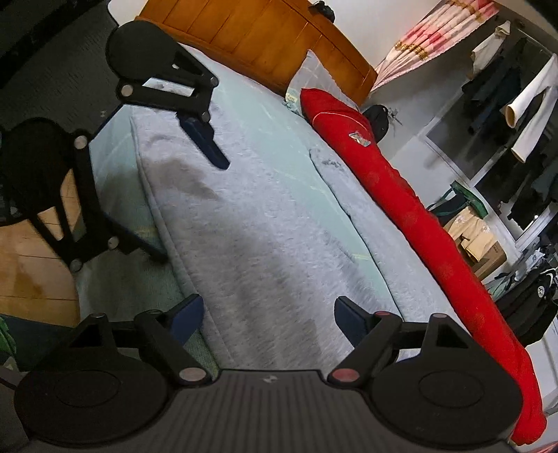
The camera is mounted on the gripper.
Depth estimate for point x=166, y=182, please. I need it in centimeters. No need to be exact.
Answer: Its depth is about 22 centimeters.
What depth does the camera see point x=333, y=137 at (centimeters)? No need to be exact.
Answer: I'd say 100 centimeters.
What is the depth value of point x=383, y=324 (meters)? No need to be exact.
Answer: Maybe 0.08 meters.
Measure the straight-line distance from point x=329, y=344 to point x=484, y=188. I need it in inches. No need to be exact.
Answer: Around 107 inches.
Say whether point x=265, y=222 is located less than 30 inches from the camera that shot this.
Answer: Yep.
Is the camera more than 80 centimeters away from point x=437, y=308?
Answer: Nope.
